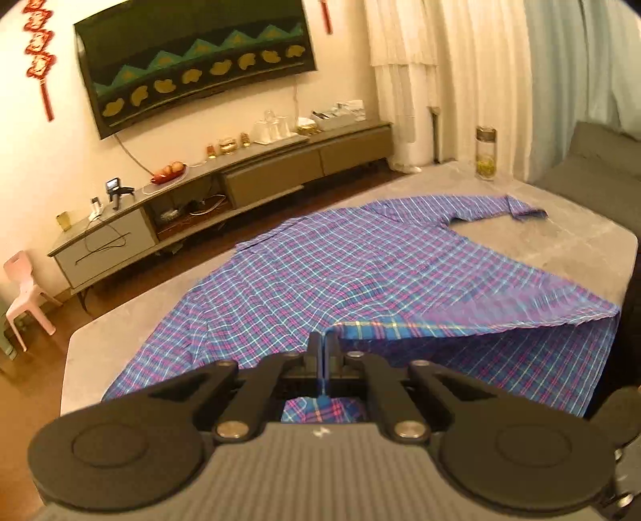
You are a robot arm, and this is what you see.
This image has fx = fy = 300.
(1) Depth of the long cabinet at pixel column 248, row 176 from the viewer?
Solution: 1.58m
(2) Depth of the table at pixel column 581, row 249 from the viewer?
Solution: 0.45m
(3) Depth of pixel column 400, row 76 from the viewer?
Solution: 1.74m
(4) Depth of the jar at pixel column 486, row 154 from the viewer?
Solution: 0.74m
